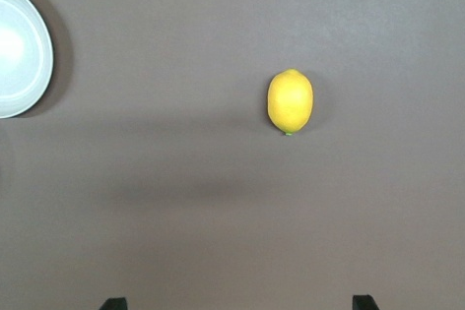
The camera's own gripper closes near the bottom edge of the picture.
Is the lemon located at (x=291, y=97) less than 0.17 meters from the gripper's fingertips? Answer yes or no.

No

